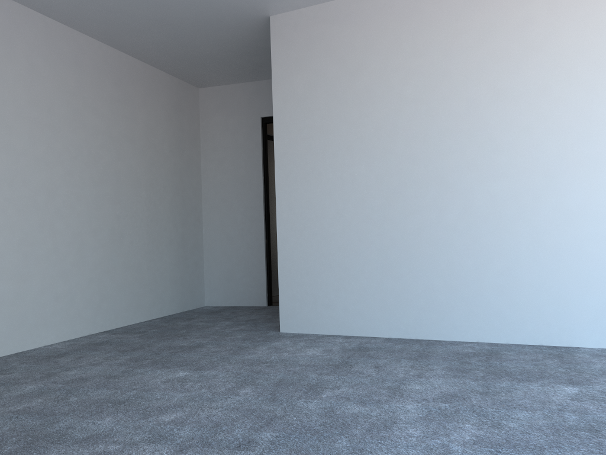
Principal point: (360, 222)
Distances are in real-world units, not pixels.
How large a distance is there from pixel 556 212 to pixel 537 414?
60.8 inches

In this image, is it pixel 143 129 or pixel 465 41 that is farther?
pixel 143 129

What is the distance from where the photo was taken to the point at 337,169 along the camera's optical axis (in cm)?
388

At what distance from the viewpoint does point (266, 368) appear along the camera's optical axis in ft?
9.59

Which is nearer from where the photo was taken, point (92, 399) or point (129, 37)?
point (92, 399)

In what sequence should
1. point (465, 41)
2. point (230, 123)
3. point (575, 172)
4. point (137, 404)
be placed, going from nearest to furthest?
1. point (137, 404)
2. point (575, 172)
3. point (465, 41)
4. point (230, 123)

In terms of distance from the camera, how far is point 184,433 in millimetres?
1967

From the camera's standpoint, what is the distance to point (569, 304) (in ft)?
10.5

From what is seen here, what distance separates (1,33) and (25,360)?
88.5 inches

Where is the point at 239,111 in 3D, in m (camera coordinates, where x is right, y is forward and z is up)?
(-1.36, 5.86, 1.25)

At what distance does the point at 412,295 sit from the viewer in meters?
3.63

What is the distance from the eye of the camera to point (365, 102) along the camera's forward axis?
3790mm

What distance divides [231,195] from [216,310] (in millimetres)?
1276

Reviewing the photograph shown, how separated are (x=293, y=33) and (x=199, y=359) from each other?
250 centimetres

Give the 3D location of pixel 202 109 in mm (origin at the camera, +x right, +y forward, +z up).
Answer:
(-1809, 5982, 1297)

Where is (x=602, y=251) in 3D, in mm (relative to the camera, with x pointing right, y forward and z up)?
(1458, 3132, -175)

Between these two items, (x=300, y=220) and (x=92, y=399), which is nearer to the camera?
(x=92, y=399)

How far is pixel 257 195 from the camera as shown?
5778mm

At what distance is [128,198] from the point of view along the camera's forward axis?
15.7 feet

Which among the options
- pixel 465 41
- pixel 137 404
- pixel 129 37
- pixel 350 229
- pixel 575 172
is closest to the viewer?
pixel 137 404

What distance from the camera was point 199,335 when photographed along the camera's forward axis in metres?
4.08

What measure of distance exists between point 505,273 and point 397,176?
3.24ft

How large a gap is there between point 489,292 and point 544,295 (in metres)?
0.34
